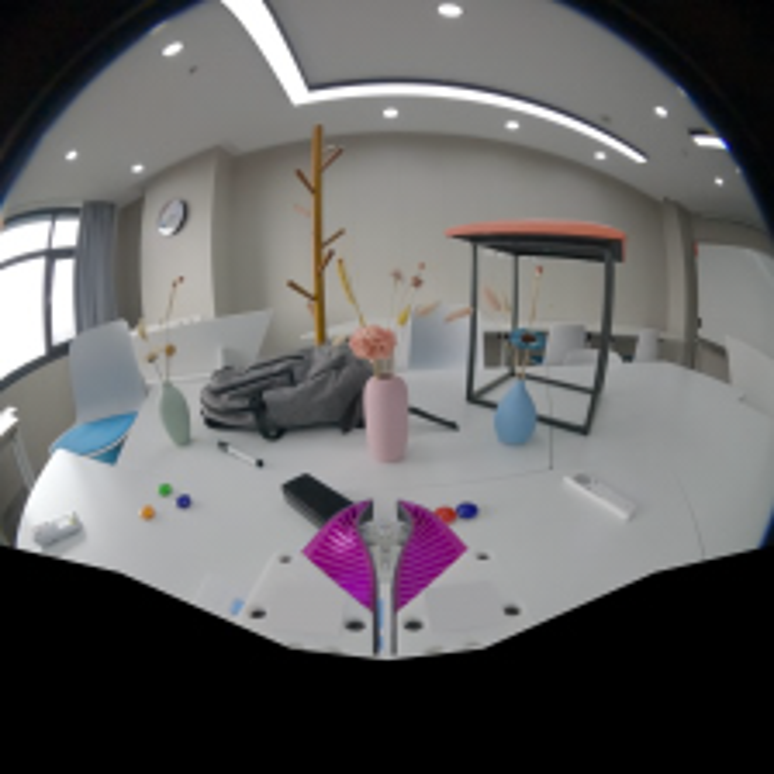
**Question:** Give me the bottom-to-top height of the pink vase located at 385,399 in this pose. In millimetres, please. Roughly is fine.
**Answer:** 146 mm

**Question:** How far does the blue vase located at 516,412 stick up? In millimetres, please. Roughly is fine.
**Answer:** 114 mm

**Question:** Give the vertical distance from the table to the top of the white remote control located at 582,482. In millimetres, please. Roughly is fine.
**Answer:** 18 mm

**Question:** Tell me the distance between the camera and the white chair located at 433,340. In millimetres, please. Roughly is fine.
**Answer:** 1593 mm

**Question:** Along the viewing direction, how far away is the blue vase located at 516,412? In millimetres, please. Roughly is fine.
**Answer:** 550 mm

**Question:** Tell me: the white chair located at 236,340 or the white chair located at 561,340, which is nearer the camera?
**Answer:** the white chair located at 236,340

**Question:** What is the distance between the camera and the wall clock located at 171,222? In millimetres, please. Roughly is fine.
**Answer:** 1931 mm

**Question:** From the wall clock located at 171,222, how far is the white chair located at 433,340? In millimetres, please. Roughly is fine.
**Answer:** 2630 mm

